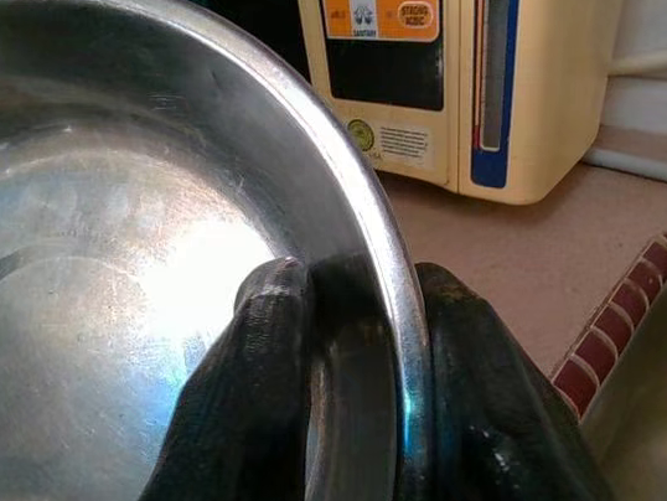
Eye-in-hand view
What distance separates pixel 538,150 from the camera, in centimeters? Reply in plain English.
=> Pixel 538,150 sits 23.3 cm from the camera.
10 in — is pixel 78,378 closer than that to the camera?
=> yes
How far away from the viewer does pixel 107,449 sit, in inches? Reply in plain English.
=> Looking through the camera, pixel 107,449 is about 4.3 in away.
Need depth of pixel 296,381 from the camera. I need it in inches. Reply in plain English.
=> Along the camera's viewing axis, pixel 296,381 is 2.5 in out.
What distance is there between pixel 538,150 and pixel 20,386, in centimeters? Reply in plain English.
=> The distance from pixel 538,150 to pixel 20,386 is 22.4 cm.
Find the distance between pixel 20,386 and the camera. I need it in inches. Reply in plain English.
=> Measured from the camera, pixel 20,386 is 4.6 in away.
